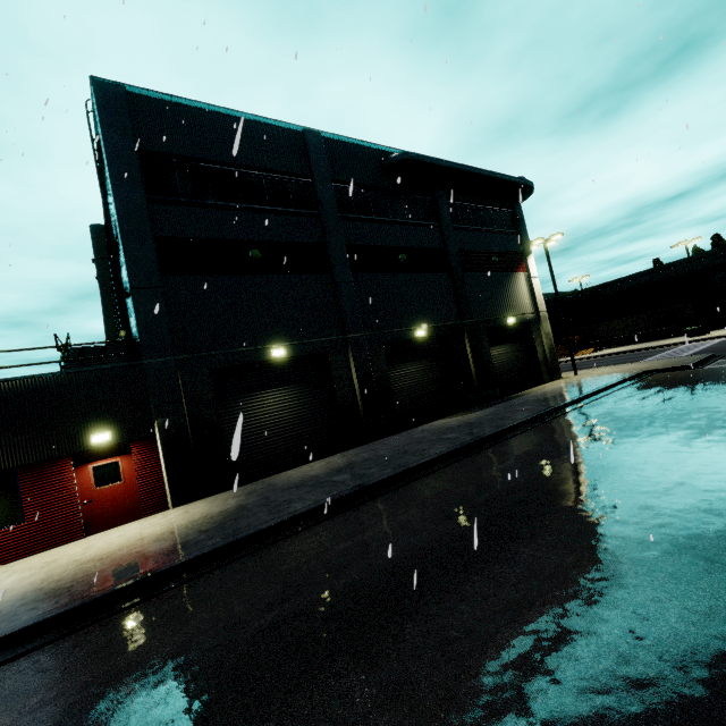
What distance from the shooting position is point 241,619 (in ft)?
17.6

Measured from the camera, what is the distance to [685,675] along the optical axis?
3.14m

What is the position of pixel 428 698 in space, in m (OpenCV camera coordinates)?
(0.62, 3.18, 3.45)

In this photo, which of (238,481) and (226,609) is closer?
(226,609)

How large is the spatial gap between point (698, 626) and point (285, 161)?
18620 millimetres

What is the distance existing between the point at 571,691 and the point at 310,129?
20159 millimetres

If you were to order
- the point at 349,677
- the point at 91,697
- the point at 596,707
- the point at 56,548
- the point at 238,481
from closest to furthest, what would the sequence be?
the point at 596,707, the point at 349,677, the point at 91,697, the point at 56,548, the point at 238,481

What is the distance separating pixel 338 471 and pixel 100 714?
833cm

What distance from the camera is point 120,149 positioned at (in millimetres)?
12625

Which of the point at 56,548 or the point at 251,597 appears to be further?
the point at 56,548

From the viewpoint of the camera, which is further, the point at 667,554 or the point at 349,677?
the point at 667,554

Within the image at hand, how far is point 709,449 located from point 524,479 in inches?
155

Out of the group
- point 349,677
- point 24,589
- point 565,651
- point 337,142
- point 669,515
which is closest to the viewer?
point 565,651

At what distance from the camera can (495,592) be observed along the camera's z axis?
4754 mm

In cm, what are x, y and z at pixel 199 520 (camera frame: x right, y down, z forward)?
(-449, 430, 994)

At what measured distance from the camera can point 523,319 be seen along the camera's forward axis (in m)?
24.6

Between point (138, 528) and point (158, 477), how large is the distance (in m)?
1.82

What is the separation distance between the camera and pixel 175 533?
9188mm

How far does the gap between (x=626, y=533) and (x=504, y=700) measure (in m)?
3.50

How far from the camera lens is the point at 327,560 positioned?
6605mm

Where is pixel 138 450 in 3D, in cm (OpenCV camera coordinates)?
(-725, 284, 1174)

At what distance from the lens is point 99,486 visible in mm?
11164

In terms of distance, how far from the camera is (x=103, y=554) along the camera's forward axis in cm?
879
